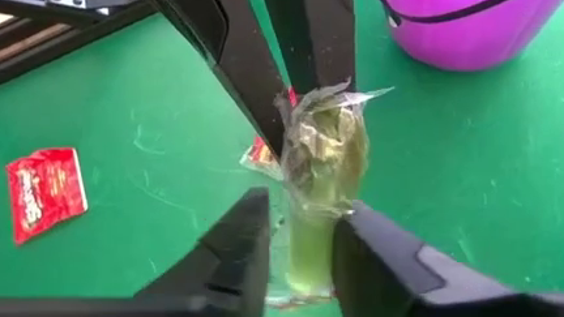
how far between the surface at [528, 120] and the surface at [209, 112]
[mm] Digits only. 257
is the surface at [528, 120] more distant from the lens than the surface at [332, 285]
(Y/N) Y.
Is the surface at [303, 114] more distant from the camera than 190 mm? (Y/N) N.
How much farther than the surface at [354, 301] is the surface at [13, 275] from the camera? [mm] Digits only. 278
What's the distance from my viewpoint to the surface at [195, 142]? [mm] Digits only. 375
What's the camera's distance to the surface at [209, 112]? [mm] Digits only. 384
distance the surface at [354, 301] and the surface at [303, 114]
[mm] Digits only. 39
